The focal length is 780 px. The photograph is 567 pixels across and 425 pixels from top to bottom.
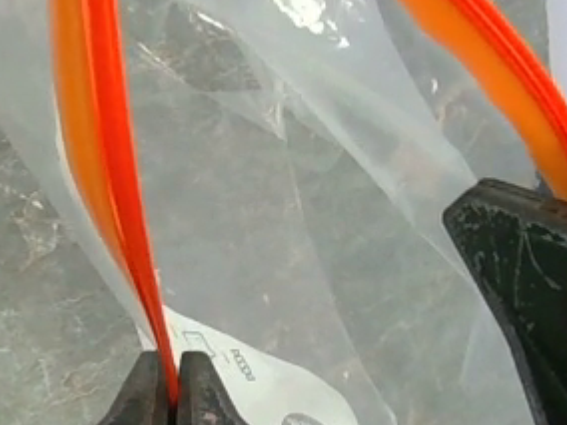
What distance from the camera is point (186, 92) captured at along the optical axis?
365mm

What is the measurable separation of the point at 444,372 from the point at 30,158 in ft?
1.07

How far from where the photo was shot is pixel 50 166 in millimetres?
306

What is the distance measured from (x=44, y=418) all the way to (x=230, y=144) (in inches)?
6.29

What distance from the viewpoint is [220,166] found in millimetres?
378

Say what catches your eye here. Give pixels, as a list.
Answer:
- zipper (74, 70)

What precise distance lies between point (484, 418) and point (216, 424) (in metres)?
0.49

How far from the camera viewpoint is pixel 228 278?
0.38m

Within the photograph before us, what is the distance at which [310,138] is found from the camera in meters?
0.43

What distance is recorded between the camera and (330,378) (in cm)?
43.2

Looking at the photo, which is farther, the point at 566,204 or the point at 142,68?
the point at 142,68

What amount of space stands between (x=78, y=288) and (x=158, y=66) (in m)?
0.11

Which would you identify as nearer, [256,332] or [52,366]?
[52,366]

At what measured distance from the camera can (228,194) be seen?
381mm

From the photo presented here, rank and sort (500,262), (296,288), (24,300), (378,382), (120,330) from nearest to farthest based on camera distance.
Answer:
(500,262) → (24,300) → (120,330) → (296,288) → (378,382)

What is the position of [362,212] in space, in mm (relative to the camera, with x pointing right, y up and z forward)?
(44, -1, 462)

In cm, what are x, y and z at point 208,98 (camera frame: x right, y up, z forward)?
(-3.6, 5.4, 37.4)

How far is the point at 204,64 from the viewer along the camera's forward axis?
37.4 cm
